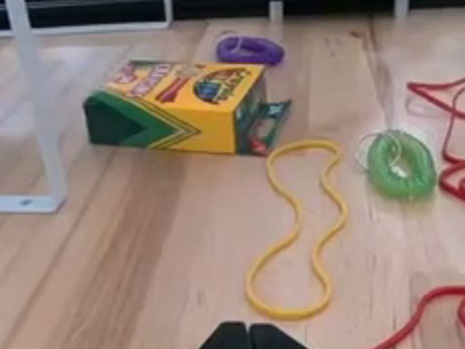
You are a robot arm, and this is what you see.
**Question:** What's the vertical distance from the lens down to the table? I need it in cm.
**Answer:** 17.9 cm

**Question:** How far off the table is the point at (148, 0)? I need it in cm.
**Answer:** 1.9 cm

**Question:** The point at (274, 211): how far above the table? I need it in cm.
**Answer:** 0.0 cm

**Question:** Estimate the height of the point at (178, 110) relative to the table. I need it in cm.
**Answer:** 2.5 cm

